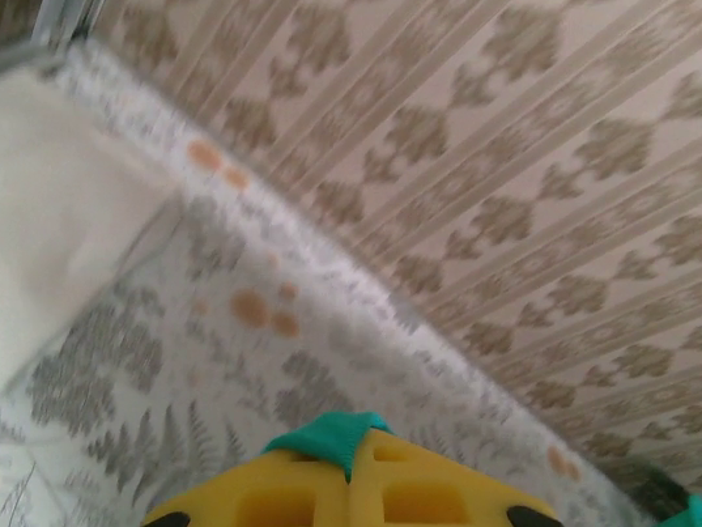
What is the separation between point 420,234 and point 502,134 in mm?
159

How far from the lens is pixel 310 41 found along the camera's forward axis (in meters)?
0.514

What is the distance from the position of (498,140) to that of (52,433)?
1.545 ft

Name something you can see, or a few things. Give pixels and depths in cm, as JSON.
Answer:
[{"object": "cream-white t-shirt", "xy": [7, 213], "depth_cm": 33.8}]

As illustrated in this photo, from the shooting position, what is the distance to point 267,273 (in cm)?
52.6

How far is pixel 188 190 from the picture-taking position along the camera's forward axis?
511mm

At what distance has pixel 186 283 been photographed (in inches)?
17.96

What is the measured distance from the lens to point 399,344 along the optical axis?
61.1 centimetres

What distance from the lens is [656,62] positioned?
1.480 ft

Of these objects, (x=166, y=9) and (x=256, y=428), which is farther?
(x=166, y=9)

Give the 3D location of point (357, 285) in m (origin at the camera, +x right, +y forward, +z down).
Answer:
(0.008, 0.613, 0.027)

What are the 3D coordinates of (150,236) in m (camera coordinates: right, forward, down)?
(-0.171, 0.430, -0.023)

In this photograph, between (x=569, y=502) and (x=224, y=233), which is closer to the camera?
(x=224, y=233)

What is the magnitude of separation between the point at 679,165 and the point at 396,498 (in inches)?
21.56

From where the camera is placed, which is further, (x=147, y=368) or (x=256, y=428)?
(x=256, y=428)

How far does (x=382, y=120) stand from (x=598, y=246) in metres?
0.280

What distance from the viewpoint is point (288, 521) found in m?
0.073

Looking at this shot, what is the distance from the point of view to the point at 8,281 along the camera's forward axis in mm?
318
